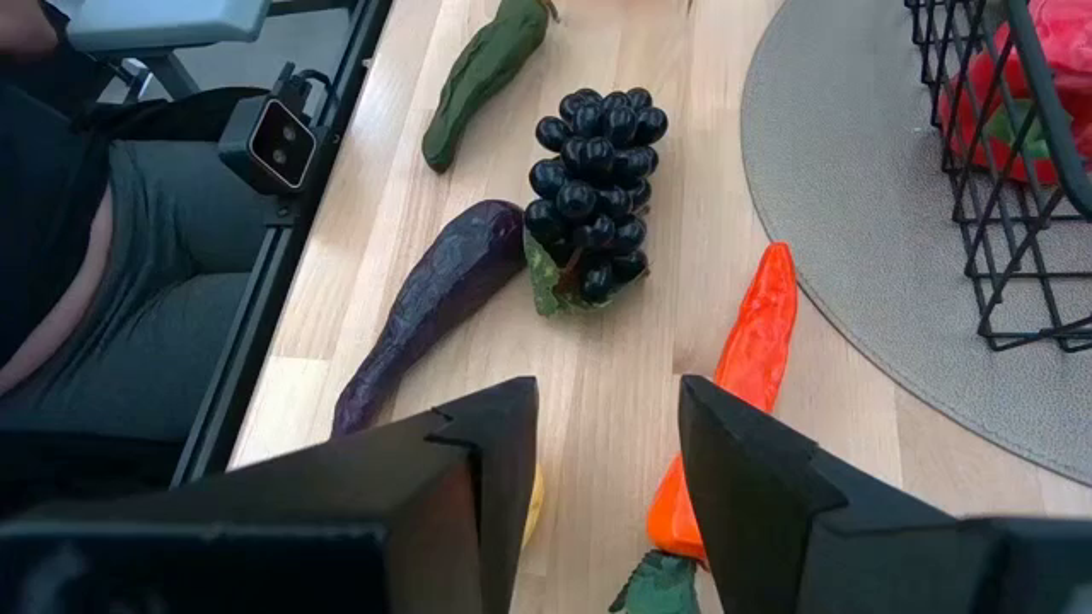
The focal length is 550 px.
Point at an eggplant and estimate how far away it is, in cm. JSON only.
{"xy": [427, 307], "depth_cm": 27.3}
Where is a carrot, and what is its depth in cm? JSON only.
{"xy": [749, 369], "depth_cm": 23.2}
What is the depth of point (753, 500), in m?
0.073
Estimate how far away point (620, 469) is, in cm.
24.8
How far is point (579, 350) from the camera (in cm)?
27.6
